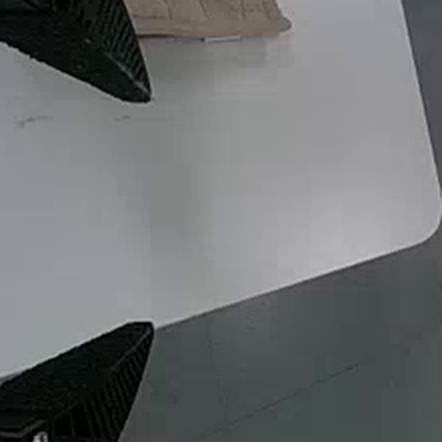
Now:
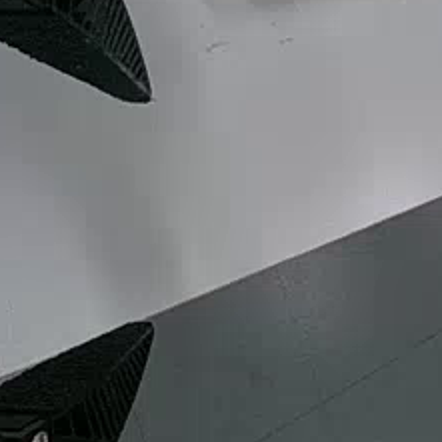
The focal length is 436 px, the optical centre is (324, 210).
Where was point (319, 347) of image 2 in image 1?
[232, 367]
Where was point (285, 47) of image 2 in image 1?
[123, 126]
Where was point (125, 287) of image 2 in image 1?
out of view
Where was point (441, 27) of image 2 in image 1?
[315, 112]
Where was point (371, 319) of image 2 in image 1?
[290, 344]
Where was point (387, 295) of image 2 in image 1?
[310, 321]
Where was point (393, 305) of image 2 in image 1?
[315, 332]
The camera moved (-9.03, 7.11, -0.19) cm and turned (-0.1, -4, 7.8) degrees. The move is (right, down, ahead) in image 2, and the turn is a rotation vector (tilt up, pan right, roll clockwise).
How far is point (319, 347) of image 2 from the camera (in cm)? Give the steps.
Match in image 1: (232, 367)
Lens distortion: small
Corrected for the turn = (232, 367) rotated by (0.1, 4, -7.8) degrees = (285, 373)
Parallax in x = 285 - 319 = -34 px
Pixels from centre = 285 - 324 = -39 px
Depth = (focal length · move right - pixels from centre · move ahead) / parallax = (436 · (-9.03) - (-39) · (-0.19)) / (-34) = (-3937.08 - 7.41) / (-34) = -3944.49 / (-34) = 116.0 cm
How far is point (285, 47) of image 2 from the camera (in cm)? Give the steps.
Match in image 1: (123, 126)
Lens distortion: small
Corrected for the turn = (123, 126) rotated by (0.1, 4, -7.8) degrees = (150, 153)
Parallax in x = 150 - 285 = -135 px
Pixels from centre = 150 - 324 = -174 px
Depth = (focal length · move right - pixels from centre · move ahead) / parallax = (436 · (-9.03) - (-174) · (-0.19)) / (-135) = (-3937.08 - 33.06) / (-135) = -3970.14 / (-135) = 29.4 cm
